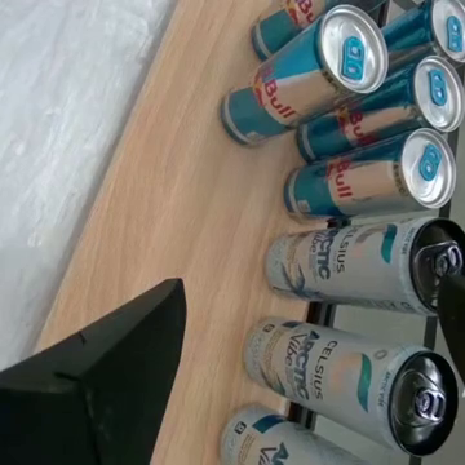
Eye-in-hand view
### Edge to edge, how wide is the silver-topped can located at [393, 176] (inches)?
1.8

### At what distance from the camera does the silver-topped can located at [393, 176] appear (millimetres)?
266

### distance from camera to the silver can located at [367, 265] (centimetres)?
25.1

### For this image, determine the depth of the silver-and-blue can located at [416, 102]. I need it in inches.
10.8

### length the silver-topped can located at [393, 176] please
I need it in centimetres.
13.9

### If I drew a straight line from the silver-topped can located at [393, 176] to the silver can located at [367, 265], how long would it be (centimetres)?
6.1

